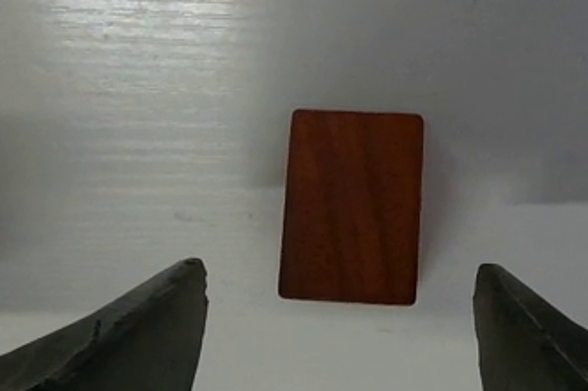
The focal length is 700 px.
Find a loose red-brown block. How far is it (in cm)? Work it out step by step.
Pixel: (351, 206)
Opposite edges: (346, 301), (358, 112)
Size in pixels = √((358 − 346)² + (301 − 112)²) = 189 px
Physical size ≈ 4.0 cm
Distance = focal length × physical size / size in pixels = 700 × 4.0 / 189 = 14.8 cm
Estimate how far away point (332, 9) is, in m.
0.141
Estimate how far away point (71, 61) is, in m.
0.152
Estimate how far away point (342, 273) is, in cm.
14.5
